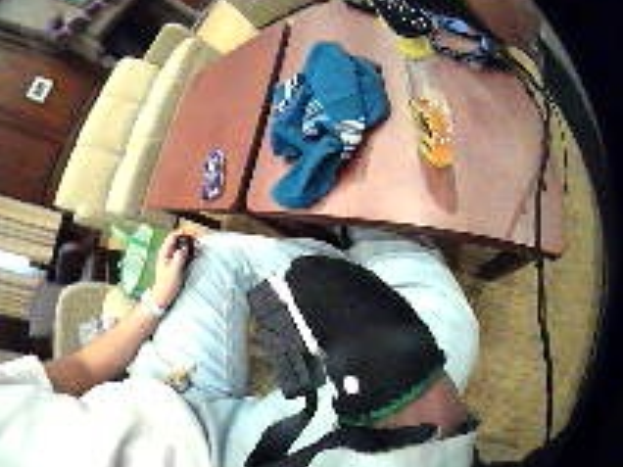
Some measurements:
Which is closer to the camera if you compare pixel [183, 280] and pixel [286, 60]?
pixel [183, 280]
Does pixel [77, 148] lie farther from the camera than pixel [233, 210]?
yes
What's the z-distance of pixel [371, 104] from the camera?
389 mm
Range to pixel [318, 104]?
406 mm
